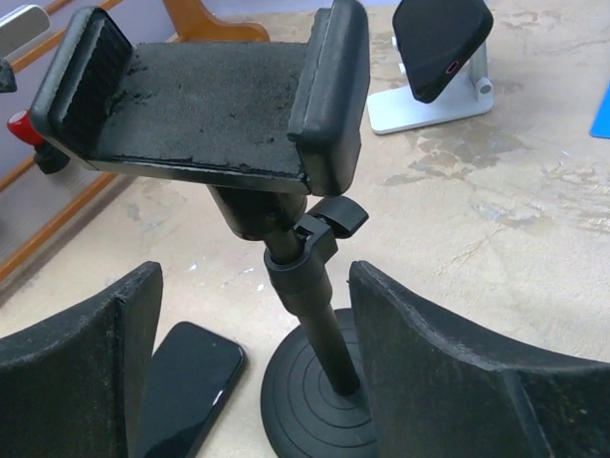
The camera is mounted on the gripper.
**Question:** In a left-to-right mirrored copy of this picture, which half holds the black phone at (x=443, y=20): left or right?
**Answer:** Left.

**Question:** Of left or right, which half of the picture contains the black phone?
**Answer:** Right.

